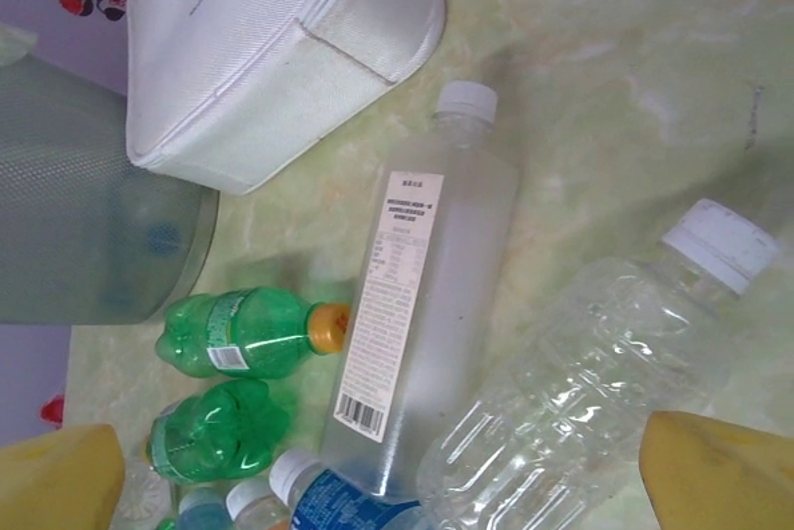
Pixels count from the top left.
Is the strip of image to the left of the white box at (273, 26) narrower than the strip to its right?
Answer:
yes
If the camera panned right, would the white cap at (711, 236)'s distance from the centre of the view grow?
Answer:
no
